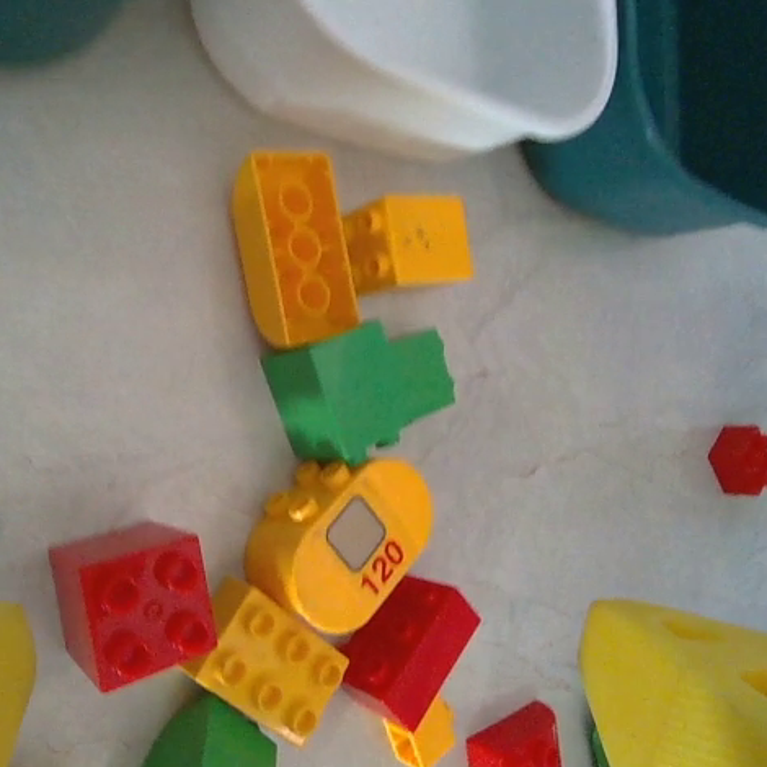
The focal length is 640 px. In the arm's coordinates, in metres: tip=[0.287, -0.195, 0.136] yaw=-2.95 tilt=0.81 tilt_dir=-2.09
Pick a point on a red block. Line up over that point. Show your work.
Red block: at (134, 601)
Where the gripper would land: (123, 571)
Gap right in the picture: about 0.003 m
Gap up in the picture: about -0.008 m
Picture right, in the arm's axes = (cos(yaw), sin(yaw)) = (cos(-2.95), sin(-2.95)) = (-0.982, -0.190)
Picture up, in the arm's axes = (-sin(yaw), cos(yaw)) = (0.190, -0.982)
Move = gap right * picture right + gap up * picture up = 0.003 * (-0.982, -0.190) + (-0.008) * (0.190, -0.982) = (-0.004, 0.007) m
New position = tip + move = (0.287, -0.195) + (-0.004, 0.007) = (0.283, -0.188) m
Length of the move = sqrt((-0.004)^2 + 0.007^2) = 0.008 m
Lined up already (within 0.02 m)? 0.008 < 0.02, so yes
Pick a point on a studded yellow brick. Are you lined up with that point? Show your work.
Studded yellow brick: at (270, 661)
Where the gripper would land: (123, 571)
Gap right in the picture: about 0.053 m
Gap up in the picture: about -0.035 m
Picture right, in the arm's axes = (cos(yaw), sin(yaw)) = (cos(-2.95), sin(-2.95)) = (-0.982, -0.190)
Picture up, in the arm's axes = (-sin(yaw), cos(yaw)) = (0.190, -0.982)
Move = gap right * picture right + gap up * picture up = 0.053 * (-0.982, -0.190) + (-0.035) * (0.190, -0.982) = (-0.059, 0.024) m
New position = tip + move = (0.287, -0.195) + (-0.059, 0.024) = (0.228, -0.171) m
Length of the move = sqrt((-0.059)^2 + 0.024^2) = 0.064 m
Lined up (within 0.02 m)? 0.064 >= 0.02, so no
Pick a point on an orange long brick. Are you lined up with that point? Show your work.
Orange long brick: at (297, 245)
Where the gripper would land: (123, 571)
Gap right in the picture: about 0.062 m
Gap up in the picture: about 0.099 m
Picture right, in the arm's axes = (cos(yaw), sin(yaw)) = (cos(-2.95), sin(-2.95)) = (-0.982, -0.190)
Picture up, in the arm's axes = (-sin(yaw), cos(yaw)) = (0.190, -0.982)
Move = gap right * picture right + gap up * picture up = 0.062 * (-0.982, -0.190) + 0.099 * (0.190, -0.982) = (-0.042, -0.109) m
New position = tip + move = (0.287, -0.195) + (-0.042, -0.109) = (0.245, -0.304) m
Length of the move = sqrt((-0.042)^2 + (-0.109)^2) = 0.117 m
Lined up (within 0.02 m)? 0.117 >= 0.02, so no
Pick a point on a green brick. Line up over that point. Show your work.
Green brick: at (359, 389)
Where the gripper would land: (123, 571)
Gap right in the picture: about 0.079 m
Gap up in the picture: about 0.051 m
Picture right, in the arm's axes = (cos(yaw), sin(yaw)) = (cos(-2.95), sin(-2.95)) = (-0.982, -0.190)
Picture up, in the arm's axes = (-sin(yaw), cos(yaw)) = (0.190, -0.982)
Move = gap right * picture right + gap up * picture up = 0.079 * (-0.982, -0.190) + 0.051 * (0.190, -0.982) = (-0.068, -0.065) m
New position = tip + move = (0.287, -0.195) + (-0.068, -0.065) = (0.219, -0.260) m
Length of the move = sqrt((-0.068)^2 + (-0.065)^2) = 0.094 m
Lined up already (within 0.02 m)? 0.094 >= 0.02, so no
